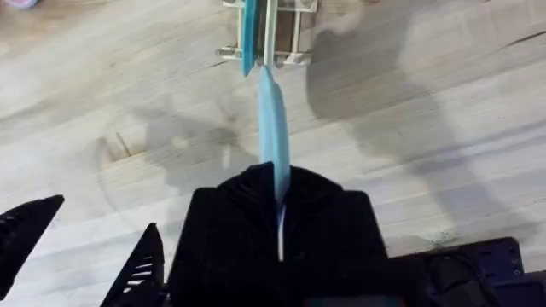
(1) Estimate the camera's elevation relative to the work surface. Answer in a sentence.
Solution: The camera is at 18.0 in.
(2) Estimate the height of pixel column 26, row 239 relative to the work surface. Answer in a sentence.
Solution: Its height is 10.1 in.
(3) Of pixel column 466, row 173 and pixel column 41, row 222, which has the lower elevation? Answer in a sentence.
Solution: It's pixel column 466, row 173.
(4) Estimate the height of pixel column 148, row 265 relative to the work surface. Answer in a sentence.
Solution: Its height is 9.8 in.
